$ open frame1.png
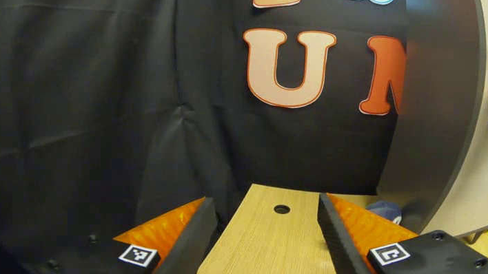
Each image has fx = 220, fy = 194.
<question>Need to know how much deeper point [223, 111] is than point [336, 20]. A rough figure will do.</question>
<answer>28cm</answer>
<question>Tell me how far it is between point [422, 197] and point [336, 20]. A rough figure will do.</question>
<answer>68cm</answer>
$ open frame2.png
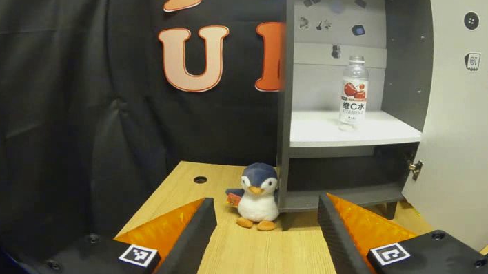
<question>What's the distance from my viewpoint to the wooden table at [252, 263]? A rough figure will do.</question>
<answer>49cm</answer>
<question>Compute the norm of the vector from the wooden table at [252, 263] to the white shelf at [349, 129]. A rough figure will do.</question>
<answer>46cm</answer>
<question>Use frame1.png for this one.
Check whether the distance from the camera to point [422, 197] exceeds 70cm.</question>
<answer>no</answer>
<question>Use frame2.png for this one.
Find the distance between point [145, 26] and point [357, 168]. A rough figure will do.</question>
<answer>112cm</answer>
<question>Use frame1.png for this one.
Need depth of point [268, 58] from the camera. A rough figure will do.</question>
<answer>74cm</answer>
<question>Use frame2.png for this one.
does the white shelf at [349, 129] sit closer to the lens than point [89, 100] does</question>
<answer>yes</answer>
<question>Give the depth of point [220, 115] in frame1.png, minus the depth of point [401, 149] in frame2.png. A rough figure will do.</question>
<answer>39cm</answer>
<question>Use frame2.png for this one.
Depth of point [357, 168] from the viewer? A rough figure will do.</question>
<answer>66cm</answer>
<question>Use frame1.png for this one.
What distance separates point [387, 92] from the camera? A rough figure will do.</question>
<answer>63cm</answer>
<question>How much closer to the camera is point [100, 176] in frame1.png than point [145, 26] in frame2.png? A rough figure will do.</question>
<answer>24cm</answer>
